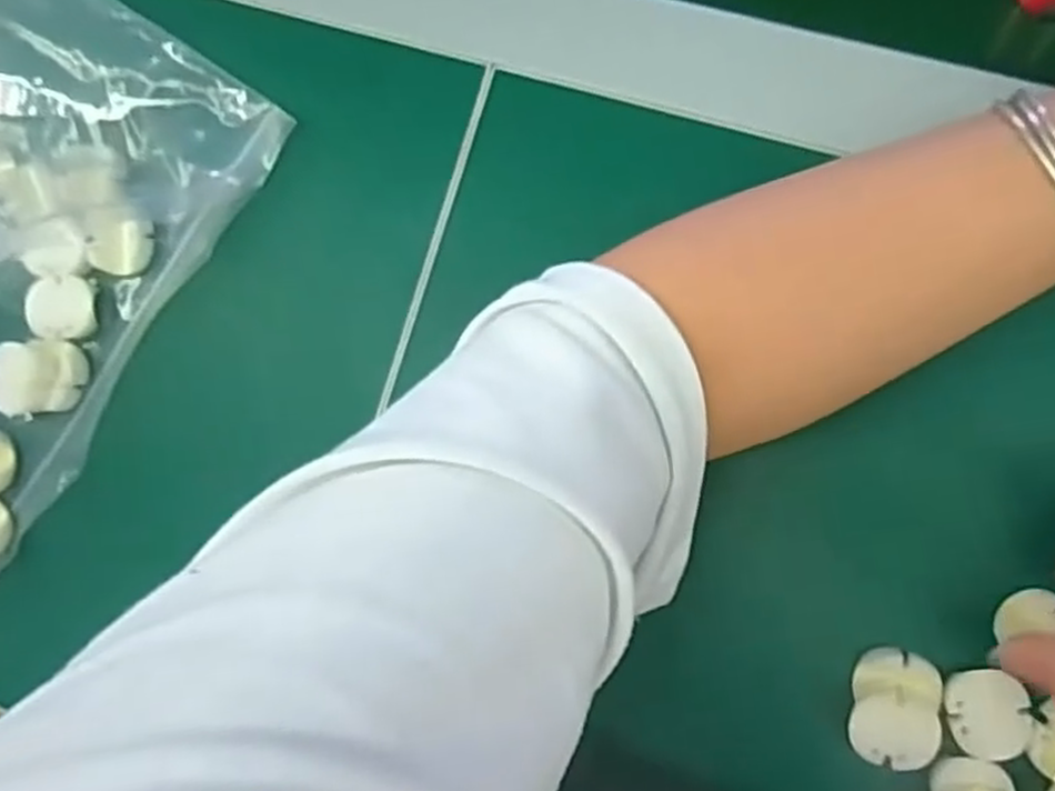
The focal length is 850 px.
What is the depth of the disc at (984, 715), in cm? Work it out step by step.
Endpoints: (989, 668), (989, 762)
Actual size ≈ 3.0 cm
Apparent size = 762 - 668 = 94 px
Distance = focal length × actual size / apparent size = 850 × 3.0 / 94 = 27.1 cm
